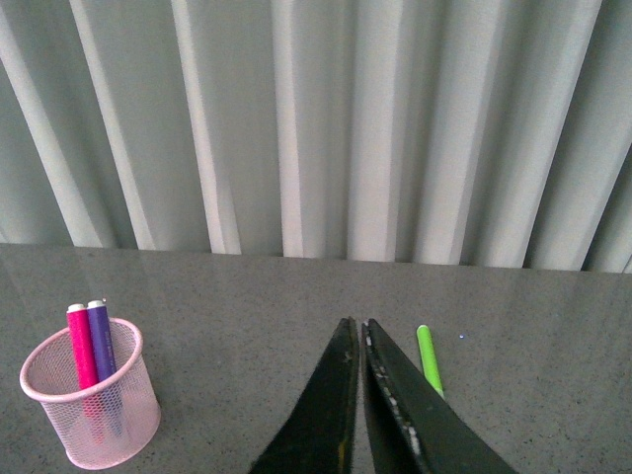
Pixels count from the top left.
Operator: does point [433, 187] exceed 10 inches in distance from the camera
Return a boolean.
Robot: True
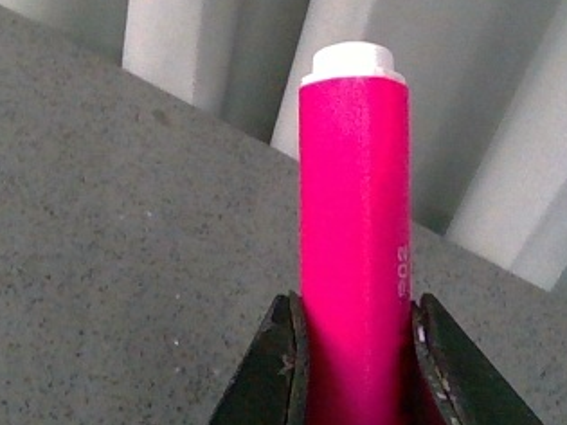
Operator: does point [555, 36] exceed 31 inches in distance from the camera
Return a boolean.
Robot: False
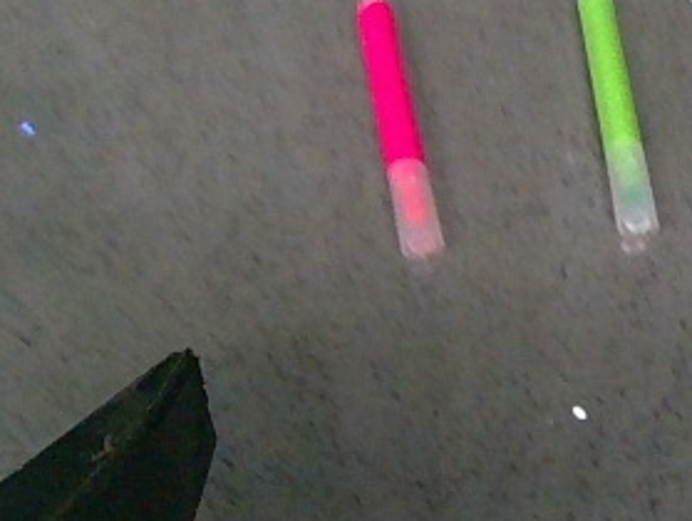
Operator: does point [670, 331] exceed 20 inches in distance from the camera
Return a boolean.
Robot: False
